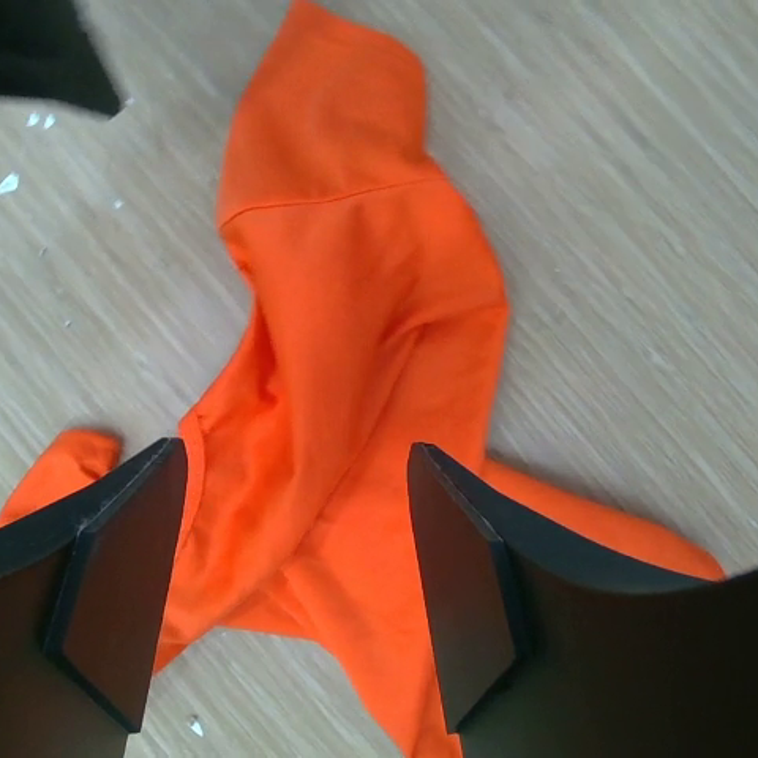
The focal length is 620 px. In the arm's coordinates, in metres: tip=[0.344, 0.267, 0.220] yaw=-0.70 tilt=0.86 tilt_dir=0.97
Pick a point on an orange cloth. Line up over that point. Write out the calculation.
Orange cloth: at (370, 351)
Spot straight below the gripper: (334, 411)
Gap right in the image: about 0.016 m
Gap up in the image: about 0.029 m
Image right, in the arm's axes = (cos(yaw), sin(yaw)) = (cos(-0.70), sin(-0.70)) = (0.765, -0.644)
Image up, in the arm's axes = (-sin(yaw), cos(yaw)) = (0.644, 0.765)
Move = gap right * image right + gap up * image up = 0.016 * (0.765, -0.644) + 0.029 * (0.644, 0.765) = (0.031, 0.012) m
Goal = tip + move = (0.344, 0.267) + (0.031, 0.012) = (0.375, 0.279) m
Distance to move = sqrt(0.031^2 + 0.012^2) = 0.033 m
Lined up before the move (within 0.02 m)? 0.033 >= 0.02, so no
